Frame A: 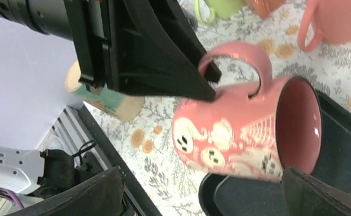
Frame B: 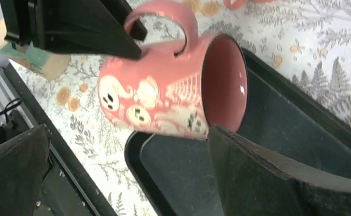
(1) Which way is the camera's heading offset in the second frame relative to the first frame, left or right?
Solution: right
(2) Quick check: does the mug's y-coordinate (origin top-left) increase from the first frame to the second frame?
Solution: no
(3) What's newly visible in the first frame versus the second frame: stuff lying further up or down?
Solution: up
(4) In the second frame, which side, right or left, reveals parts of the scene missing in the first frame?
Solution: right
